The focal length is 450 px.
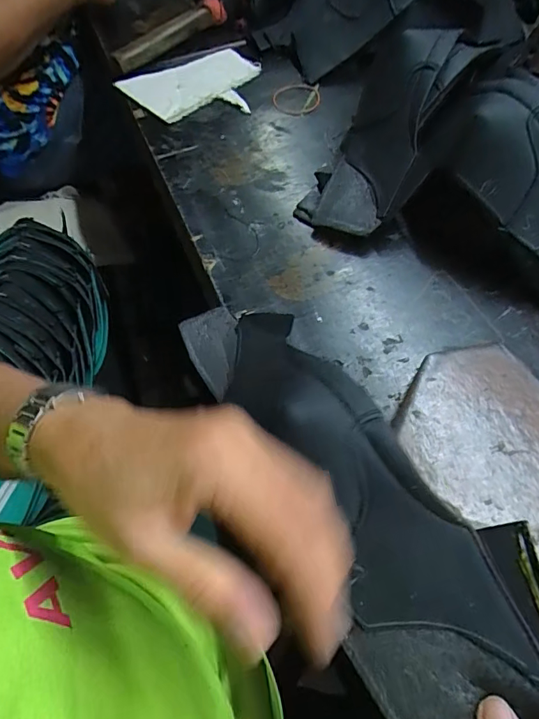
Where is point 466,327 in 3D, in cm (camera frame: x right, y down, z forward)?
(17.4, -2.8, 39.7)

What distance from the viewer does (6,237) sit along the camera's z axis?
2.086 feet

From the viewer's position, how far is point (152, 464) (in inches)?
6.97

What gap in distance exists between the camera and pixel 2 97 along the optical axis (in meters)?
0.70

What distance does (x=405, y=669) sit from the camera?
21.4cm

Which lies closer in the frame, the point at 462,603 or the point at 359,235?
the point at 462,603

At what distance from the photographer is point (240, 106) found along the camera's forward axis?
545mm

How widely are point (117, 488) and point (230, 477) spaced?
0.04 meters

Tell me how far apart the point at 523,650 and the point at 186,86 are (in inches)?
25.10

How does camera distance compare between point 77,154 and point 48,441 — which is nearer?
point 48,441

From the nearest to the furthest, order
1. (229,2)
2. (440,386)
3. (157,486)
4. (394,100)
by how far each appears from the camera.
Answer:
(157,486) → (440,386) → (394,100) → (229,2)

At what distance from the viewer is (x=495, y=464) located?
12.73 inches

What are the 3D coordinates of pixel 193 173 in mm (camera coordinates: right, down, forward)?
(-86, -209, 505)

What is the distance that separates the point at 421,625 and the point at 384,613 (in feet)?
0.06

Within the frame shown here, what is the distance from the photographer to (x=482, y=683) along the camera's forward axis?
0.663ft

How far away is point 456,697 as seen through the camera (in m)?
0.20

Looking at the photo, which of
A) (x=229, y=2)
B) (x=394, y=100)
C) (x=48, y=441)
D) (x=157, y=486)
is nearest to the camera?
(x=157, y=486)

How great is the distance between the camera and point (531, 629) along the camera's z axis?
7.87 inches

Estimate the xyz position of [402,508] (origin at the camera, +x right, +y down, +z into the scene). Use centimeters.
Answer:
(6.8, 7.6, 23.1)

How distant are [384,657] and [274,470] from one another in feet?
0.40

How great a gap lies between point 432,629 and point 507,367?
8.55 inches

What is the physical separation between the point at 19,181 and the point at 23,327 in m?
0.42

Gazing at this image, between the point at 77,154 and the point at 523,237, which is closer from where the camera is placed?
the point at 523,237
